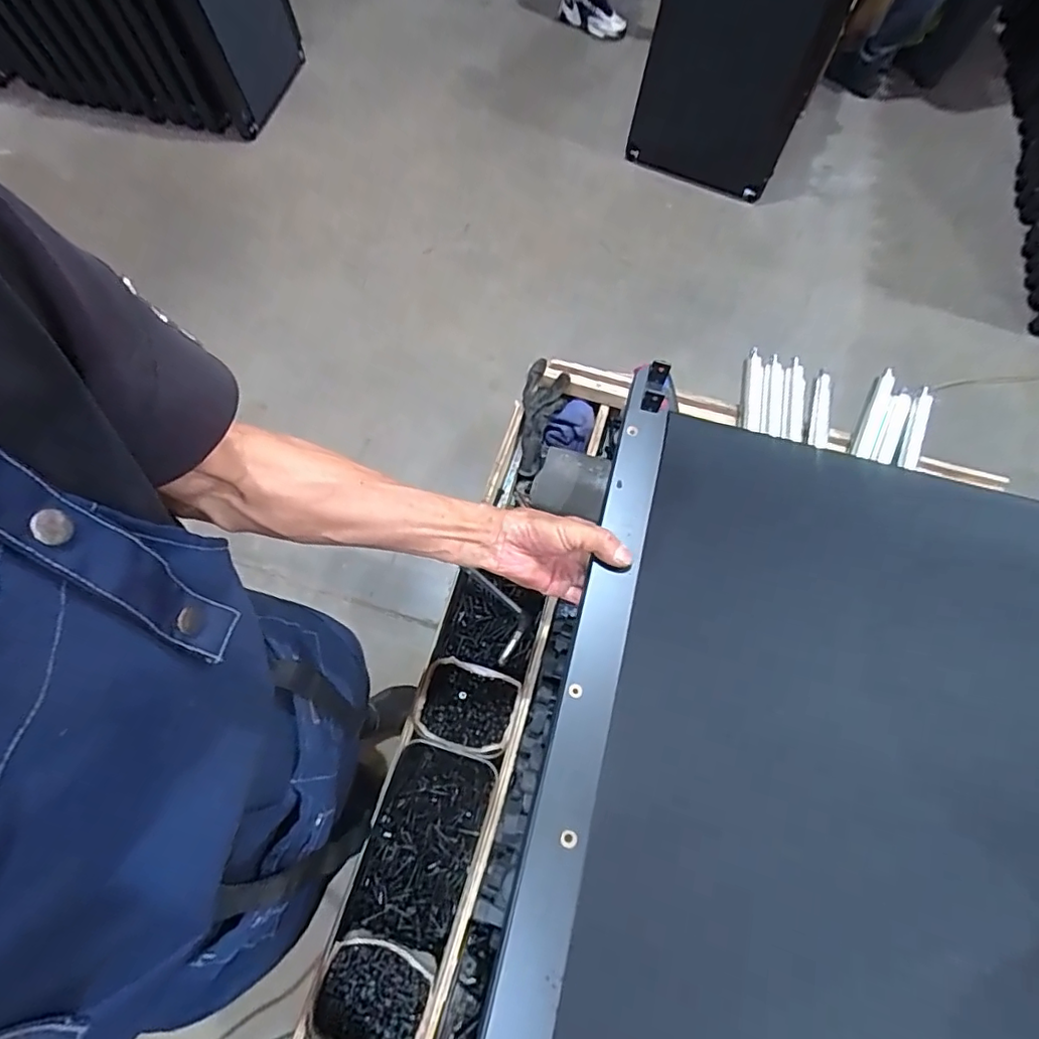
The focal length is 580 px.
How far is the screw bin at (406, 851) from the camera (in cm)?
70.1
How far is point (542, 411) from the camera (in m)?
0.927
